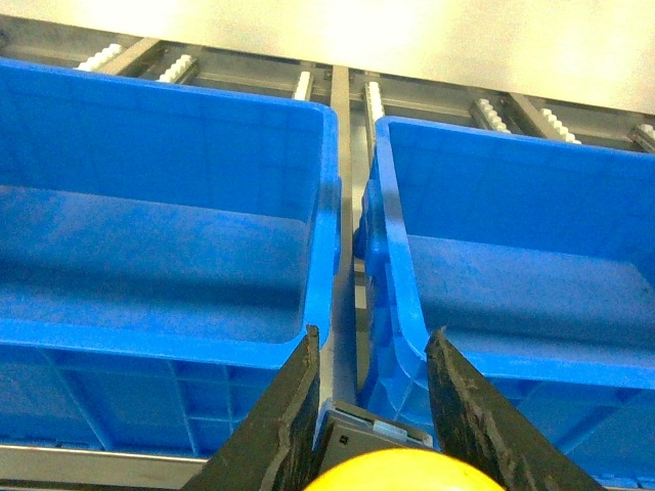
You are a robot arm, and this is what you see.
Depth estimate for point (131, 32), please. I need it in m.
Estimated at 0.97 m.

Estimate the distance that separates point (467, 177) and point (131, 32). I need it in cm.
It's about 91 cm.

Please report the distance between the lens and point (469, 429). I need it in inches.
I'd estimate 3 in.

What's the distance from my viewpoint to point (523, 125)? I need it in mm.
I'd say 939 mm.

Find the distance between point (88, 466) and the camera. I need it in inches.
About 12 in from the camera.

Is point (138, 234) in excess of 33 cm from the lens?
Yep.

